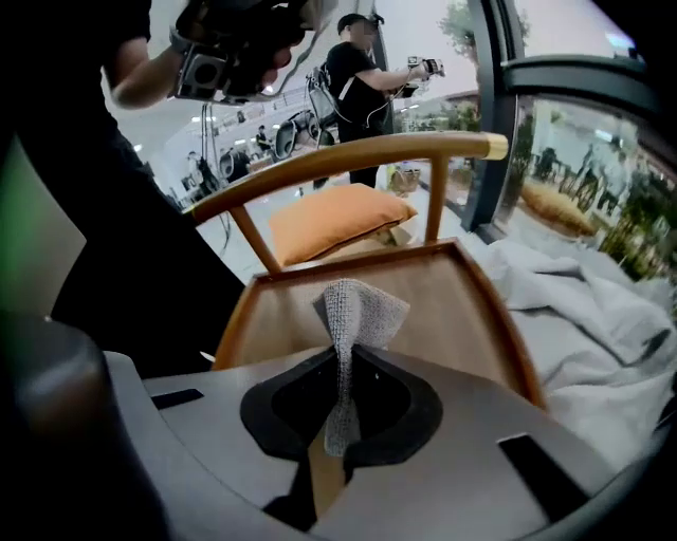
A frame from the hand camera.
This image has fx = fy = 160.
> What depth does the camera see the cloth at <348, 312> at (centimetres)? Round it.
It's roughly 11 centimeters from the lens.
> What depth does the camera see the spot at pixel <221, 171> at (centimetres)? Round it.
It's roughly 270 centimeters from the lens.
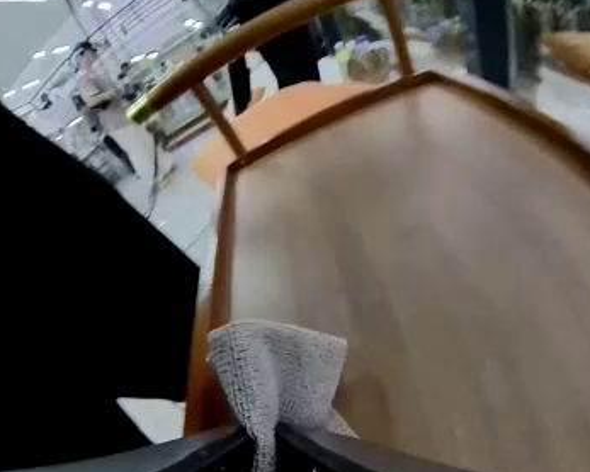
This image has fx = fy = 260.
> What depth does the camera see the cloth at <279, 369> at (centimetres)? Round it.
It's roughly 10 centimeters from the lens.
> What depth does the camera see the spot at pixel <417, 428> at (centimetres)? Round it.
It's roughly 8 centimeters from the lens.
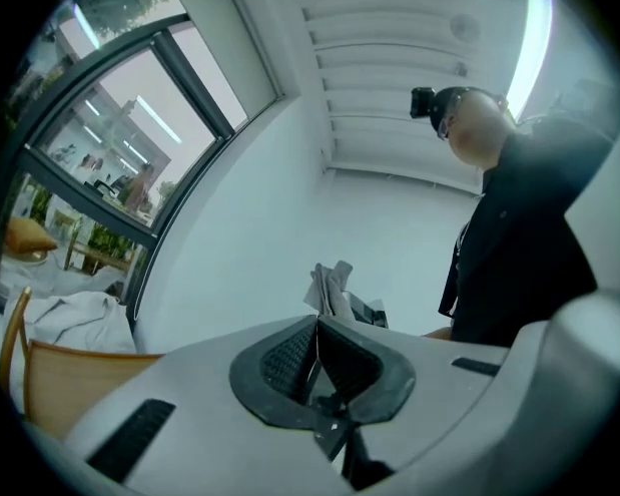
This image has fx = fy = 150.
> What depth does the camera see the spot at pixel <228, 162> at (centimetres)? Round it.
It's roughly 72 centimeters from the lens.
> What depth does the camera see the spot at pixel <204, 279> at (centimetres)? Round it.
It's roughly 67 centimeters from the lens.
